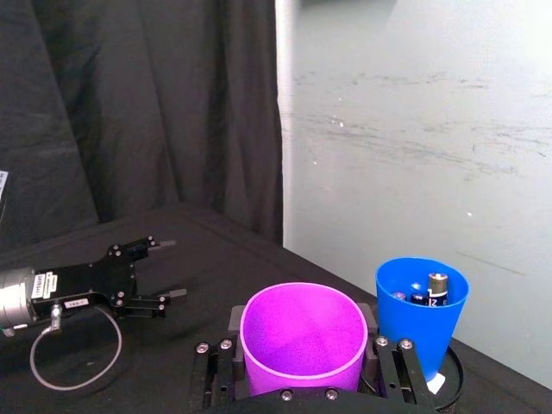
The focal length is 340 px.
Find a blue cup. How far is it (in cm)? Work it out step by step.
Pixel: (426, 325)
Opposite edges: (378, 300), (454, 329)
Size in the image = sqrt((454 - 378)^2 + (329 - 300)^2) = 81 px
Real size ≈ 5.4 cm
Distance = focal length * real size / size in the image = 340 * 5.4 / 81 = 22.7 cm
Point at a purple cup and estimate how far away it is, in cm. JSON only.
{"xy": [304, 331], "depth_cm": 16.6}
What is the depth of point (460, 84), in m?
0.61
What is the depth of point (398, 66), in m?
0.68
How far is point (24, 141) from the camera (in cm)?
65.3
